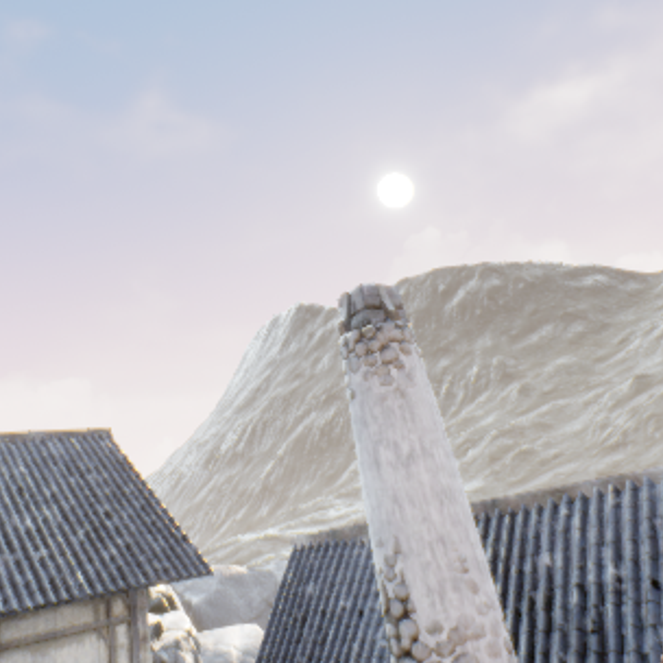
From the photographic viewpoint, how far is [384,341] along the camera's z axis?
676cm

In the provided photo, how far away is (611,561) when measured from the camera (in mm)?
7810

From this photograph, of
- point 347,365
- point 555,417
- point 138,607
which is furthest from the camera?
point 555,417

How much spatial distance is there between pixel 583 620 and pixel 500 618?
70.1 inches

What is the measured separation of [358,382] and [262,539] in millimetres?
58241

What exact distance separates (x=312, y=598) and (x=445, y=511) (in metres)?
5.23

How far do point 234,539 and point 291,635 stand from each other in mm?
56752

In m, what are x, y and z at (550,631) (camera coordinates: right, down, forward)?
(2.07, 2.81, 7.93)

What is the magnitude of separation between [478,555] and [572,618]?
79.5 inches

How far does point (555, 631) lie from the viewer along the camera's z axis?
7872 millimetres

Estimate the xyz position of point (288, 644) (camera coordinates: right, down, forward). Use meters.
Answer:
(-0.68, 4.12, 10.66)

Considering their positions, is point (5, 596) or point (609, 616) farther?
point (5, 596)

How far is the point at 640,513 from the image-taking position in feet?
26.1

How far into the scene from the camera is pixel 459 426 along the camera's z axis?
280 ft

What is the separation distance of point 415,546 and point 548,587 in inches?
103

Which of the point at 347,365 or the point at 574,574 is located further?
the point at 574,574

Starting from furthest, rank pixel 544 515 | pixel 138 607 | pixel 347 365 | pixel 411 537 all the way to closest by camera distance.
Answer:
pixel 138 607 > pixel 544 515 > pixel 347 365 > pixel 411 537

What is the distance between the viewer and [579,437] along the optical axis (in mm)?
68817

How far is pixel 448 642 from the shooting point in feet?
19.9

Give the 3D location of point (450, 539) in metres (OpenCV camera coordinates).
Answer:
(0.91, 1.60, 6.28)

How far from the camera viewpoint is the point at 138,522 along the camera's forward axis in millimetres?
13170

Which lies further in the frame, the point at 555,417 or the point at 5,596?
the point at 555,417

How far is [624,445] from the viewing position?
61989 millimetres
